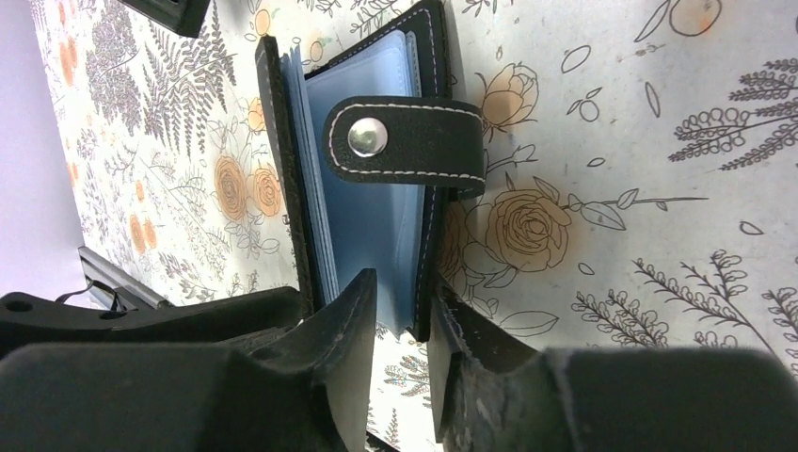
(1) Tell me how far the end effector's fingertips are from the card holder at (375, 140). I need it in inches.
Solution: 2.4 inches.
